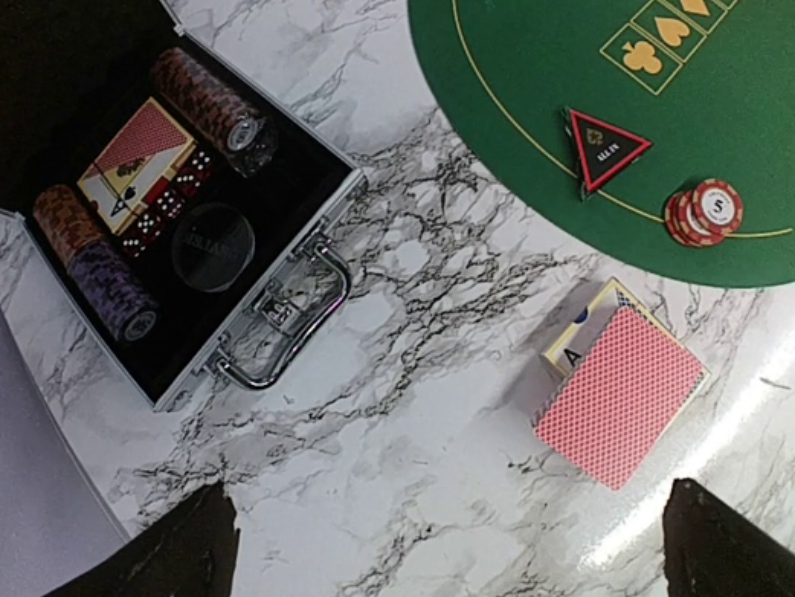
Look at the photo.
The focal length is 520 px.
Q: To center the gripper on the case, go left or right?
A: Left
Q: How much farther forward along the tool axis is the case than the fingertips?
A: 21.5 cm
